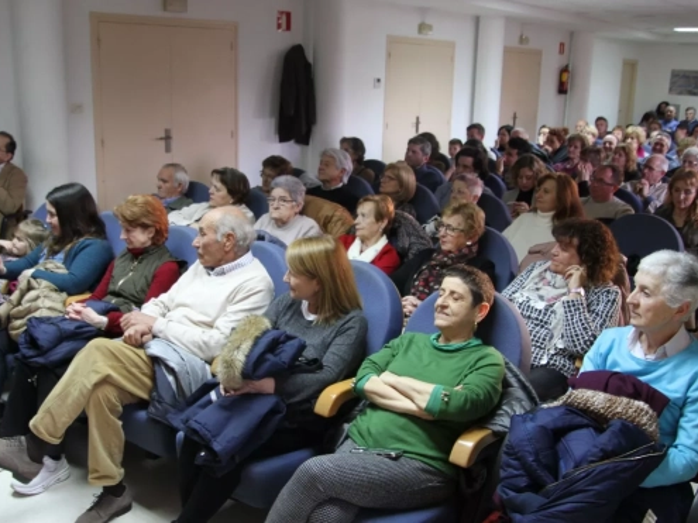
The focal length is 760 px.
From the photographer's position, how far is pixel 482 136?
949 centimetres

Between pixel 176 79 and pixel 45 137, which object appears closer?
pixel 45 137

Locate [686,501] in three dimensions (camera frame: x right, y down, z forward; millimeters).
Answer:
(953, 679, 2203)

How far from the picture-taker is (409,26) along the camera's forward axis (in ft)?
32.7

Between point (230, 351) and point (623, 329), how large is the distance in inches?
50.1

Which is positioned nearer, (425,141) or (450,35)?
(425,141)

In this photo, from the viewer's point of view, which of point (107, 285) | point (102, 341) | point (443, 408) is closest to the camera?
point (443, 408)

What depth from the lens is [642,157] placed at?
365 inches

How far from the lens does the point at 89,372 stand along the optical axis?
2791mm

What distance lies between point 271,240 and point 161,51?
3.66 m

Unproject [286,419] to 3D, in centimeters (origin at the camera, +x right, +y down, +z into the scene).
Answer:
(-21, 54, 259)

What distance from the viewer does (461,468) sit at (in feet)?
7.61

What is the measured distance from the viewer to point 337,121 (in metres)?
8.51

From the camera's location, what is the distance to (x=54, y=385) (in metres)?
3.06

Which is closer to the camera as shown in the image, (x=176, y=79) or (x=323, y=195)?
(x=323, y=195)

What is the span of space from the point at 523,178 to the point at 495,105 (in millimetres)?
5886

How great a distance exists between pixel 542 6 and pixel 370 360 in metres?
8.94

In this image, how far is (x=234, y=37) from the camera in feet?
25.5

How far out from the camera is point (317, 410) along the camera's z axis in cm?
254

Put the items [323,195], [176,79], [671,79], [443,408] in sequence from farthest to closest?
[671,79] > [176,79] > [323,195] > [443,408]

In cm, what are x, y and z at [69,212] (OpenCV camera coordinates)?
(-137, -24, 369)

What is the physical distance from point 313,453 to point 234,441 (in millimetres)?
329

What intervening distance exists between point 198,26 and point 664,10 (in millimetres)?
6588
